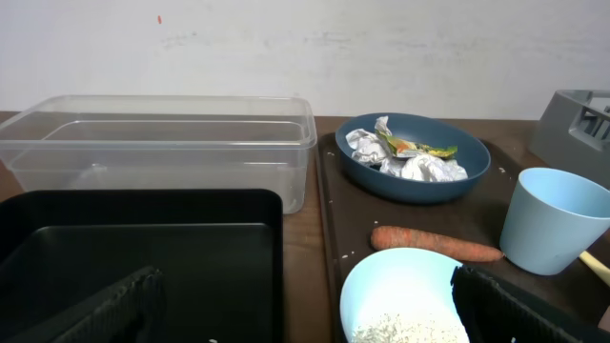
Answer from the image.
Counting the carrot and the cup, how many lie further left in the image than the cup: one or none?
one

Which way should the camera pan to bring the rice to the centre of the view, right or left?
right

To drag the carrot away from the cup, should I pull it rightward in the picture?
no

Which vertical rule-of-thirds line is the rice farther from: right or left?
left

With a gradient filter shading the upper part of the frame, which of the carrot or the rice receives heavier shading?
the carrot

